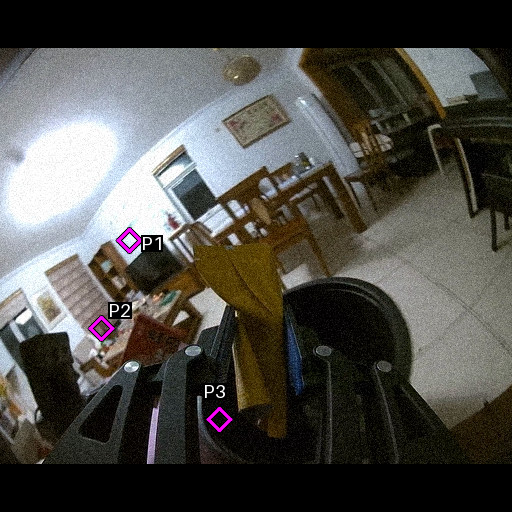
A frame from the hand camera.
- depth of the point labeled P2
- 305cm.
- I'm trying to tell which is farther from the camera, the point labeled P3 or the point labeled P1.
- The point labeled P1.
